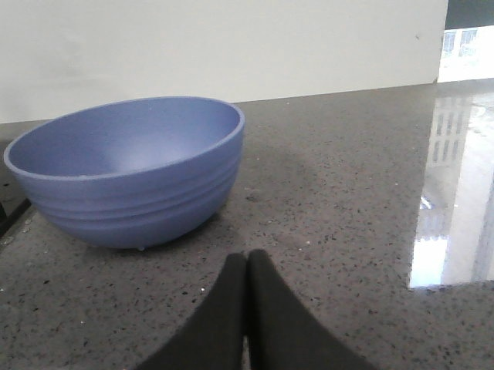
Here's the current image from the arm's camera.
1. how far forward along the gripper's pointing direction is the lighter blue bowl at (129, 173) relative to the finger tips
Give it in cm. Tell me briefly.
7.6 cm more.
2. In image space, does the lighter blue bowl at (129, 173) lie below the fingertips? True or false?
False.
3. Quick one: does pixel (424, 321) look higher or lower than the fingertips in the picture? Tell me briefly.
Pixel (424, 321) is lower in the picture.
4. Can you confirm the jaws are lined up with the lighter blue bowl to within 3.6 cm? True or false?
false
